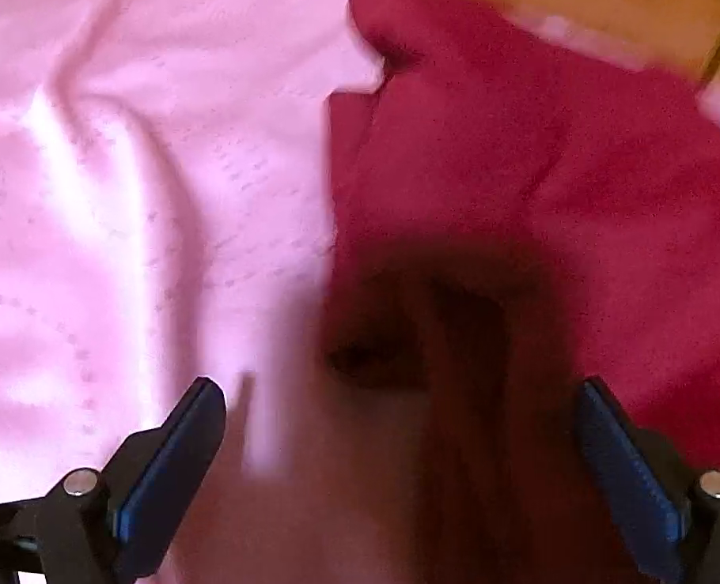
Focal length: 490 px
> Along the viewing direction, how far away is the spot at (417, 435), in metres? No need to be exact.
0.16
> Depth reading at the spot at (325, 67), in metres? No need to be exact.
0.30
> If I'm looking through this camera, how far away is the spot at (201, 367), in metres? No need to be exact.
0.17
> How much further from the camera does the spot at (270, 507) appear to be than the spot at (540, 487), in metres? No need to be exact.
0.03
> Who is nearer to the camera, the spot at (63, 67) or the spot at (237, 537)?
spot at (237, 537)
